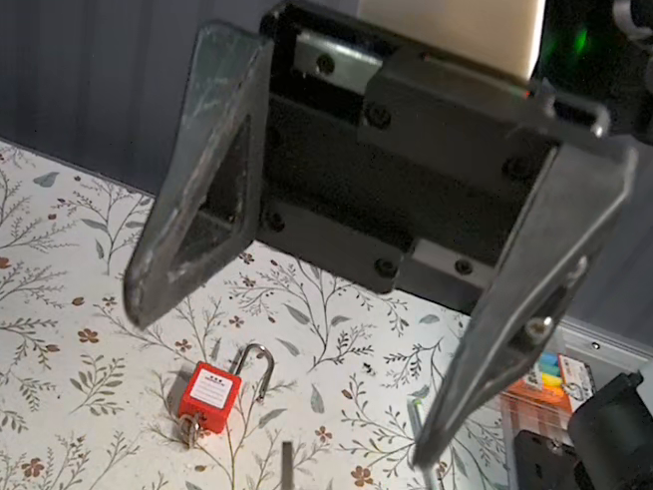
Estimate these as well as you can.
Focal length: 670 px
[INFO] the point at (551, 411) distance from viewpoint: 25.9 inches
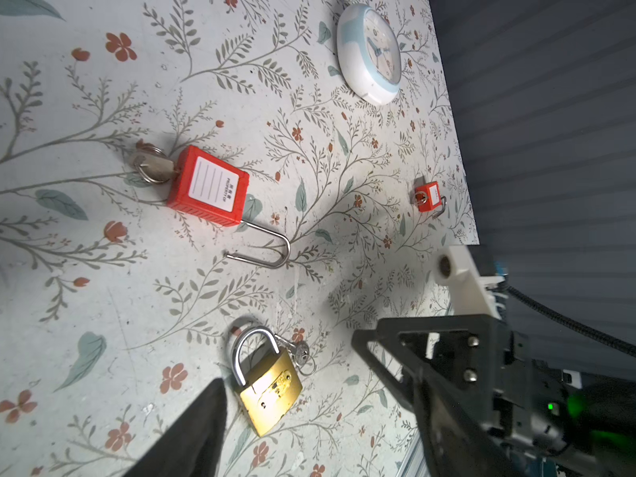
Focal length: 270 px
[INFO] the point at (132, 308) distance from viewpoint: 6.5 inches
